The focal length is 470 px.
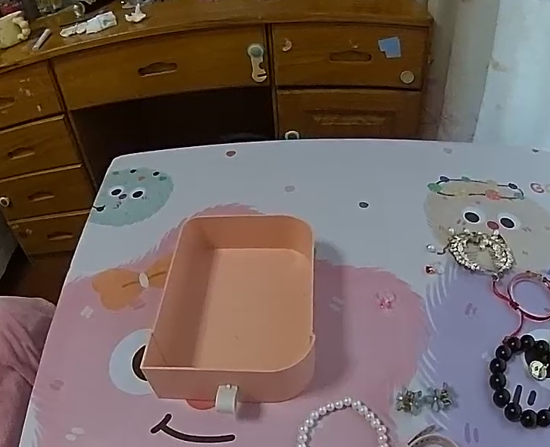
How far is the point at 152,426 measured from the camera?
1.133ft

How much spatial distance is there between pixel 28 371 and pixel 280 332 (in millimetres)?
442

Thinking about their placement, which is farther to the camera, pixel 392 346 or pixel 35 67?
pixel 35 67

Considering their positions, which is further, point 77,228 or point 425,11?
point 77,228

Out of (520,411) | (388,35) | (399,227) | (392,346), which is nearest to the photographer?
(520,411)

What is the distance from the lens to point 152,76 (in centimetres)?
100.2

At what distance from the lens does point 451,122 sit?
90.0cm

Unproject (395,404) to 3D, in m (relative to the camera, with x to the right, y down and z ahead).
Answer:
(0.099, 0.143, 0.347)

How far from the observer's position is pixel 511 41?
0.602m

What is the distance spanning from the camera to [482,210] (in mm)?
523

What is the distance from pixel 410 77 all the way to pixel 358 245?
66.5 cm

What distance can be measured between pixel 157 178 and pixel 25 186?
2.630 feet

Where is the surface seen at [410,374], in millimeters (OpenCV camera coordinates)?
(115, 123, 367)

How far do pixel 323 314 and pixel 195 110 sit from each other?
102.5cm

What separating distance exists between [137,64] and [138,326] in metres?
0.745

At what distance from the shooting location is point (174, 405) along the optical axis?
0.358 metres

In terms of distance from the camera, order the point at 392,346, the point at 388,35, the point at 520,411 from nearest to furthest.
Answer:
the point at 520,411
the point at 392,346
the point at 388,35

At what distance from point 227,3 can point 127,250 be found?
2.484 ft

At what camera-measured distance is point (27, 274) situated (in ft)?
4.531

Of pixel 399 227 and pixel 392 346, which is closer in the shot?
pixel 392 346

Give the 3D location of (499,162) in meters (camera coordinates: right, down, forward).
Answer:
(0.310, -0.101, 0.601)

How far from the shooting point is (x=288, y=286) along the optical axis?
444 mm

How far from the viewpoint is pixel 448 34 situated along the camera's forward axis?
2.852 feet
